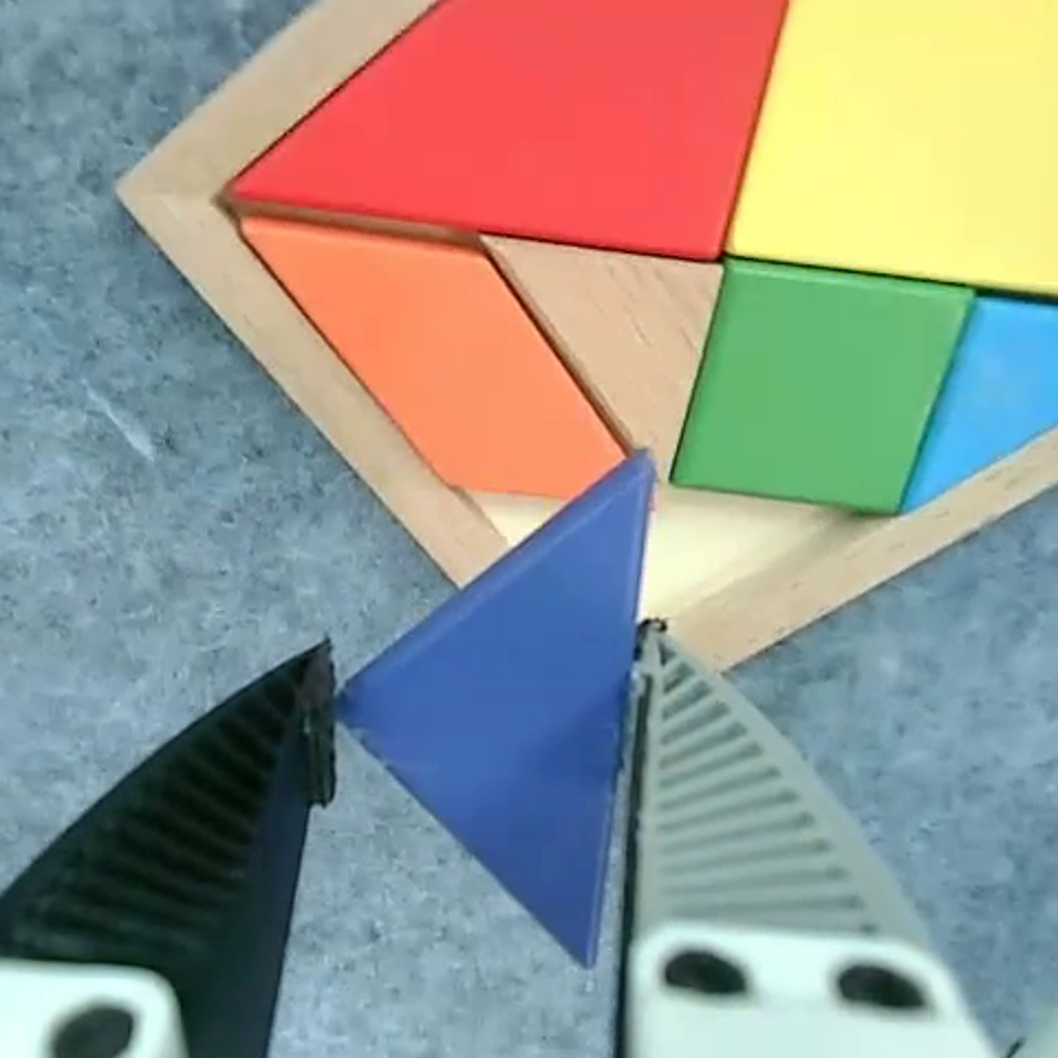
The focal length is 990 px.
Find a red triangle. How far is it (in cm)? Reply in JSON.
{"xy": [534, 111], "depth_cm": 13.2}
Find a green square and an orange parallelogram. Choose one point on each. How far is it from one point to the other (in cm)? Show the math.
Green square: at (821, 373), depth ≈ 14.6 cm
Orange parallelogram: at (435, 355), depth ≈ 14.8 cm
Offset across the image ≈ 5.6 cm
Depth offset = 14.8 − 14.6 = 0.2 cm
Distance = √(offset across the image² + depth offset²) = √(5.6² + 0.2²) = 5.6 cm
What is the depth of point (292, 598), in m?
0.18
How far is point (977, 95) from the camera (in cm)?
12.9
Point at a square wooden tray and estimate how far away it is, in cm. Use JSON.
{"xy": [192, 223], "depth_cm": 14.1}
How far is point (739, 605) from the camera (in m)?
0.17
